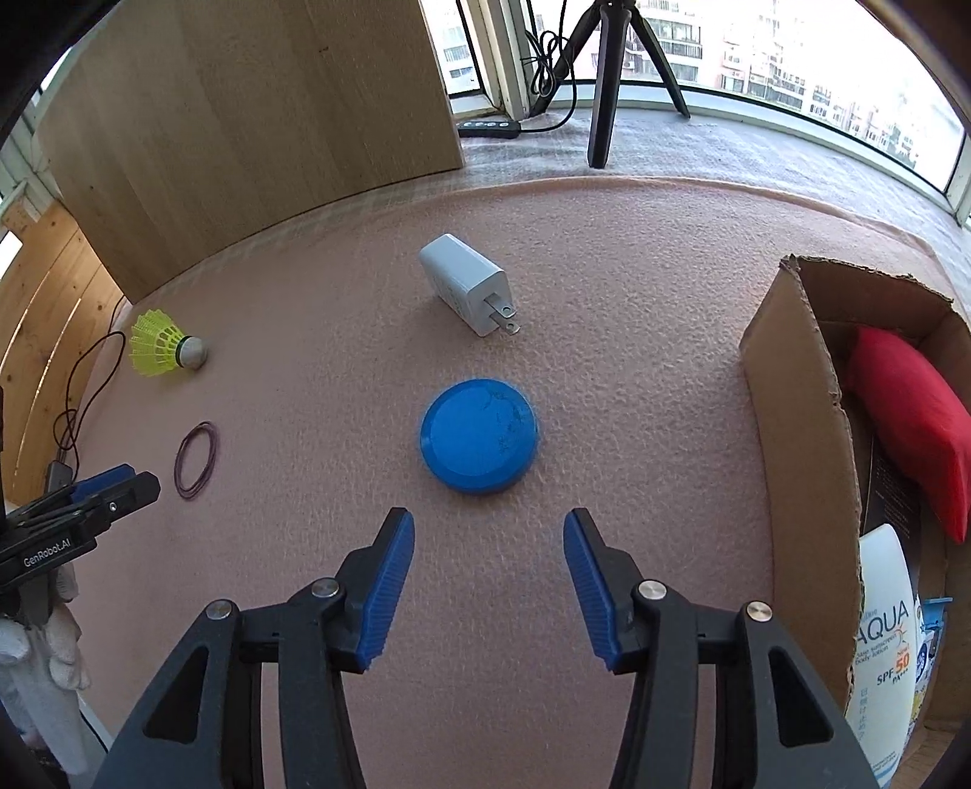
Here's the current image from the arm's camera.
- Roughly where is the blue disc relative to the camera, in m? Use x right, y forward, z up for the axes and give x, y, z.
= (-0.003, 0.152, -0.005)
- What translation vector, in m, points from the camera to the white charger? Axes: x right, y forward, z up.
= (-0.007, 0.158, 0.061)
